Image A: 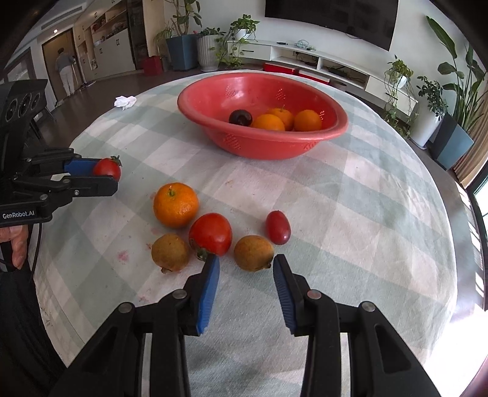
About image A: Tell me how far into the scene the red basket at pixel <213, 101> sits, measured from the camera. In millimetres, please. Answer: Approx. 224 millimetres.
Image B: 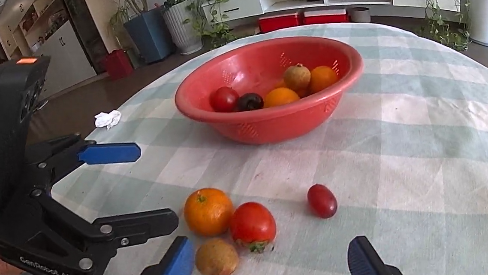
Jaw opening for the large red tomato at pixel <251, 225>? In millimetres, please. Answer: Approx. 32 millimetres.
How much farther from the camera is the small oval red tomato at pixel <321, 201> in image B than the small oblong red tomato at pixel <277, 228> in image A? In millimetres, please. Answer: 40 millimetres.
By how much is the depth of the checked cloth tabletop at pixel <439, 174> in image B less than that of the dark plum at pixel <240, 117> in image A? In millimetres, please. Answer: 33 millimetres.
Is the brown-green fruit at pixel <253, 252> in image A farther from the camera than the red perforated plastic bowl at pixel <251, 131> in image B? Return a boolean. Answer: False
